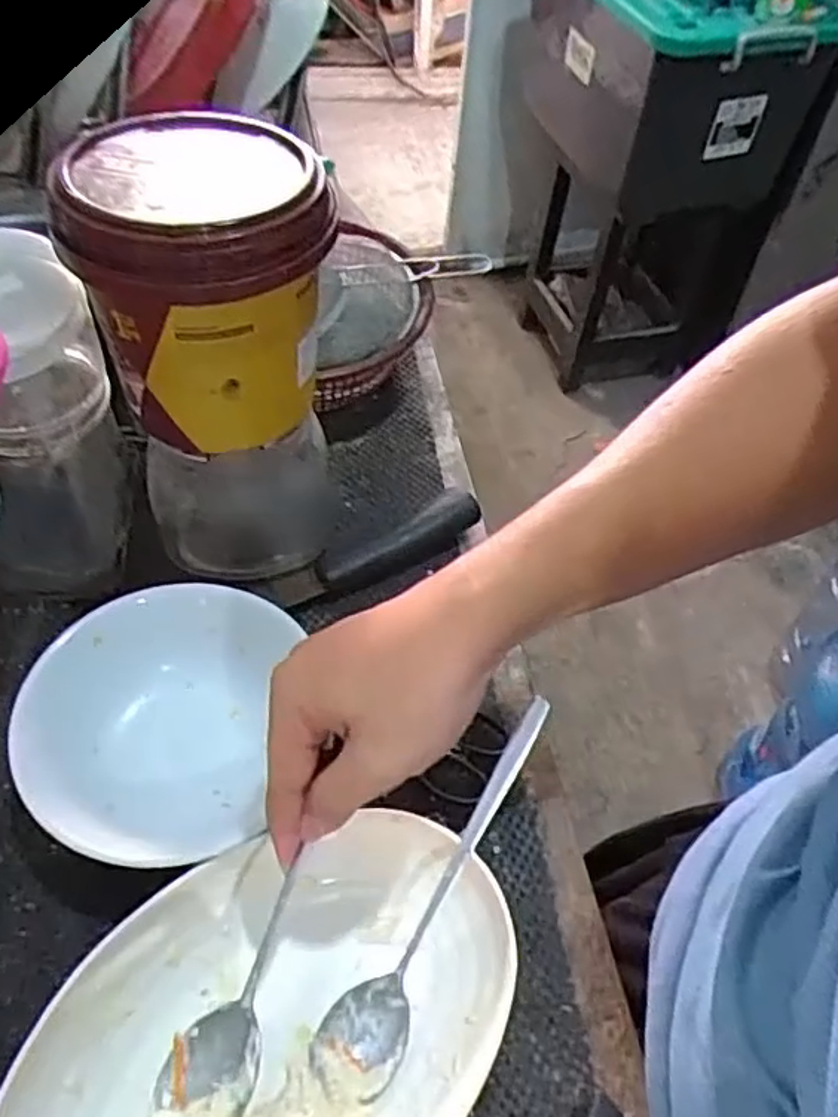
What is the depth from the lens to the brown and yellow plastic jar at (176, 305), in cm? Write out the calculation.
Edges: (199, 112), (199, 457)
Physical size across the line of sight ≈ 17.8 cm
Apparent size = 457 − 112 = 345 px
Focal length ≈ 840 px
Distance = focal length × physical size / apparent size = 840 × 17.8 / 345 = 43.3 cm
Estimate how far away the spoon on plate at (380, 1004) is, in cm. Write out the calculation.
Edges: (538, 696), (336, 1099)
Physical size across the line of sight ≈ 21.7 cm
Apparent size = √((538 − 336)² + (1099 − 696)²) = 451 px
Distance = focal length × physical size / apparent size = 840 × 21.7 / 451 = 40.4 cm
